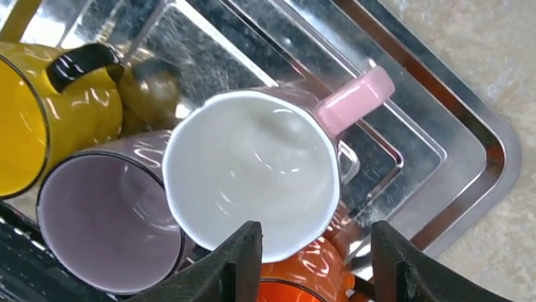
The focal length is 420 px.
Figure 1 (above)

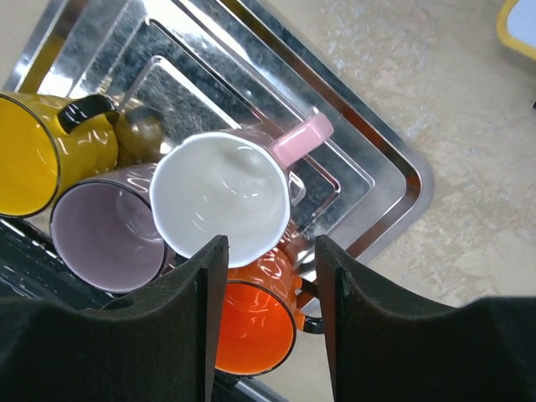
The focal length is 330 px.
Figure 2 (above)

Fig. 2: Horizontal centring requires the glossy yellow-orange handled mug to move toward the right.
